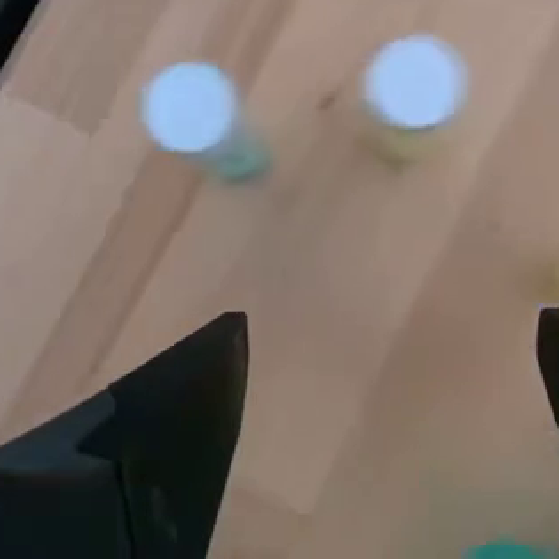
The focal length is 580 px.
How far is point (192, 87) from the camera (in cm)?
16.2
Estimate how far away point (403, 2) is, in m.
0.226
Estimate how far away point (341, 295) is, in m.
0.218
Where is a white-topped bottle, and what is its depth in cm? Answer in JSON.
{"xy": [192, 109], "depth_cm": 16.1}
